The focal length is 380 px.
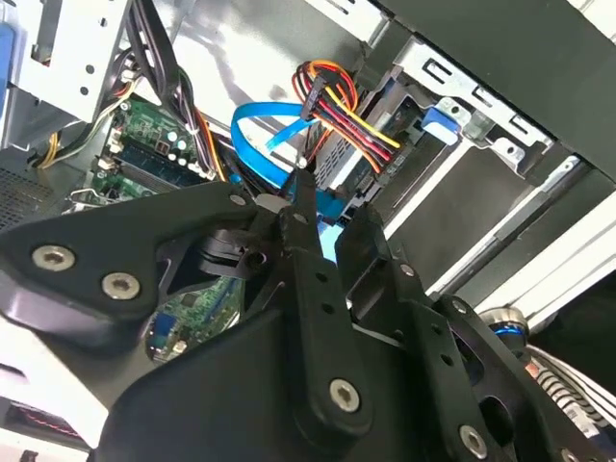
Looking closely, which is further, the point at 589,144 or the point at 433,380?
the point at 589,144

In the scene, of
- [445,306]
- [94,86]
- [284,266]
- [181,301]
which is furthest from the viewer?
[181,301]

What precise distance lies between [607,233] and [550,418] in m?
0.41

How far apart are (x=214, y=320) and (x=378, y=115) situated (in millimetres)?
308

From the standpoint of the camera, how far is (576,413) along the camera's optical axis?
1.834 ft

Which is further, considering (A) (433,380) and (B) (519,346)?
(B) (519,346)

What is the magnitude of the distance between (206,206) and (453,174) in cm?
23.2

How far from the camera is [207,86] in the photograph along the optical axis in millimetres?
318

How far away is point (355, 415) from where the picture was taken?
60 mm

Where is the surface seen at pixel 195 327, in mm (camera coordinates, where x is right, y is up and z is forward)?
(-132, -118, 456)

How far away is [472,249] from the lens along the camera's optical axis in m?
0.20

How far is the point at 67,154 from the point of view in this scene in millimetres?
322

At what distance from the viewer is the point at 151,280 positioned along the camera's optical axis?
0.07 m

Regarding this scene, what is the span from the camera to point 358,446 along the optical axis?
2.49 inches

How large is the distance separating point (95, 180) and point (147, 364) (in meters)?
0.33

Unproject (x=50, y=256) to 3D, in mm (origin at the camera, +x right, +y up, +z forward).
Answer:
(-44, -5, 65)

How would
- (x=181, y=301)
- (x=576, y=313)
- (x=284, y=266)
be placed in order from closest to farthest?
(x=284, y=266) → (x=181, y=301) → (x=576, y=313)

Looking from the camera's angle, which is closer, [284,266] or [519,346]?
[284,266]

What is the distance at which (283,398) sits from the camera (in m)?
0.07

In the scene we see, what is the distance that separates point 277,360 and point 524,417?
0.191 feet

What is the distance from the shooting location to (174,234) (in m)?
0.09

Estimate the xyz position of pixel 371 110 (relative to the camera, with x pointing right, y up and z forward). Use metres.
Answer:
(0.038, 0.069, 0.221)

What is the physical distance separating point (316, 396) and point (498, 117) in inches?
5.82
